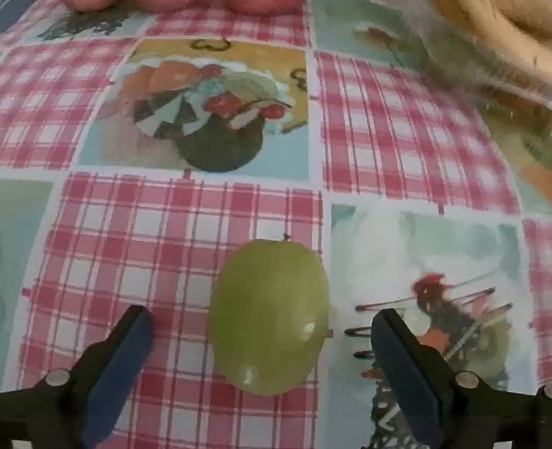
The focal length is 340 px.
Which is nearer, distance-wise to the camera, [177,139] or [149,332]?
[149,332]

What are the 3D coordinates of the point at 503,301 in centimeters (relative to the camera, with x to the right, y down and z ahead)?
(11.9, 4.0, 14.2)

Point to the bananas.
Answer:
[499, 10]

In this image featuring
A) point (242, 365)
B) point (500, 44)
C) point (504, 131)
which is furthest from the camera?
point (504, 131)

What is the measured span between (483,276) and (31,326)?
0.698 feet

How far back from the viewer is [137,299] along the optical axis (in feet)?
0.403

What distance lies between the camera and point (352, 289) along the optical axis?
0.136m

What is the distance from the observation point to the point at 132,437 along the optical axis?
0.098 meters

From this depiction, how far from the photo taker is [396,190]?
159mm

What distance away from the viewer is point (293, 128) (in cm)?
17.0

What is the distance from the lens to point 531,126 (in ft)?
0.711

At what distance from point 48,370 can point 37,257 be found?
0.051m

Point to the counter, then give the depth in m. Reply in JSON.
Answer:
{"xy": [177, 228], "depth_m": 0.138}

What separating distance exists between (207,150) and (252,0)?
14.7cm

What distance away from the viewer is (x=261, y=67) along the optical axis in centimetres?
19.3

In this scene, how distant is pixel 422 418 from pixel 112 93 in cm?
20.7

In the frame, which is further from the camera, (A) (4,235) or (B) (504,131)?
(B) (504,131)

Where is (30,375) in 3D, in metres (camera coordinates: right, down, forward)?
(-0.100, 0.063, 0.100)

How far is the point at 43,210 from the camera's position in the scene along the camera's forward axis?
0.133 metres

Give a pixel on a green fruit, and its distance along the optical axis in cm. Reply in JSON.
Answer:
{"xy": [268, 318], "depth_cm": 9.4}
